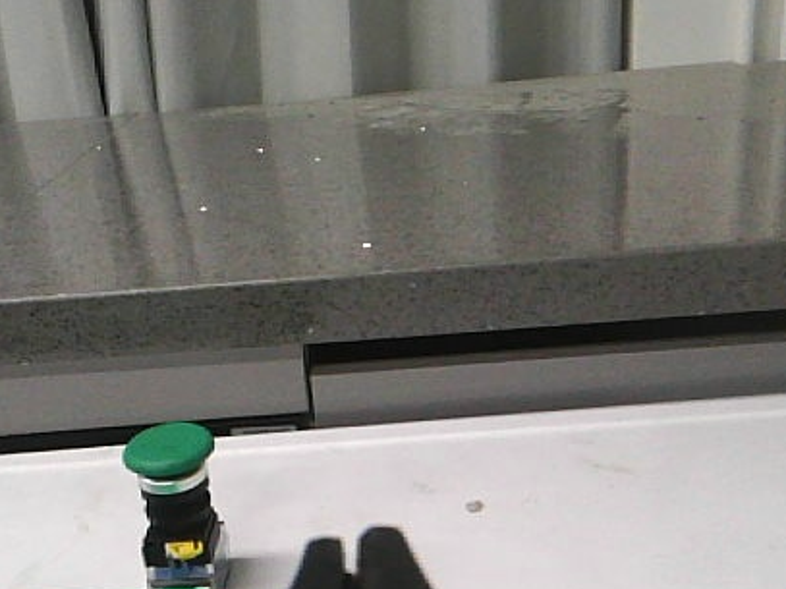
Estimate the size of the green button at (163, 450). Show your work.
Real size ≈ 3.6 cm
Edge pixels: (124, 450), (211, 450)
Apparent size = 211 - 124 = 87 px
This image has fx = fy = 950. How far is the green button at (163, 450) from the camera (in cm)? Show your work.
Depth = focal length * real size / apparent size = 950 * 3.6 / 87 = 39.3 cm
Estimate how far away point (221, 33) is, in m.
1.114
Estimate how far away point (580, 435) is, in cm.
52.8
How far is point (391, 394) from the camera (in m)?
0.560
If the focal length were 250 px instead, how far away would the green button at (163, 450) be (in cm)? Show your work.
Depth = focal length * real size / apparent size = 250 * 3.6 / 87 = 10.3 cm
